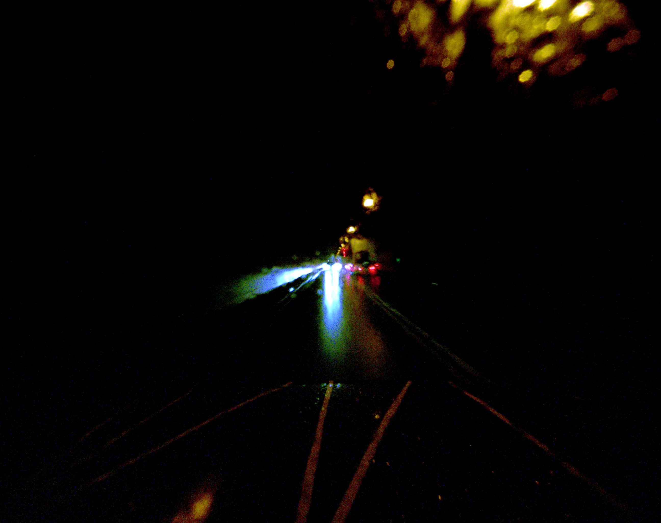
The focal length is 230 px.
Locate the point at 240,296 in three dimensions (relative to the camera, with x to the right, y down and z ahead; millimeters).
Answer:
(-3393, 1192, 8596)

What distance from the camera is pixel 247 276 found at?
9.69m

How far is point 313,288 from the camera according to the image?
14970 mm

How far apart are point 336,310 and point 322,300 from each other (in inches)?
92.6

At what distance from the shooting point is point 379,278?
20339 mm

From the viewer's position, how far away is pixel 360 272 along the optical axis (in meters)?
21.0

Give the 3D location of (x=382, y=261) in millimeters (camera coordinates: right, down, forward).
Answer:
(4636, -227, 21229)

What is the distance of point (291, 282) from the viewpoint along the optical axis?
59.9 feet

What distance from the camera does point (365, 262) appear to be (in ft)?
65.5

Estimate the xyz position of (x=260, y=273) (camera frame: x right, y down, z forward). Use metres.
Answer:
(-3.54, 0.44, 11.46)

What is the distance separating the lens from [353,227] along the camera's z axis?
830 inches

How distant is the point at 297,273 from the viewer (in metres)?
22.2

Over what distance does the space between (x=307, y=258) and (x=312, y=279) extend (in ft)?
30.5

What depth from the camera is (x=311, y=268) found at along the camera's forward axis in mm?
35480
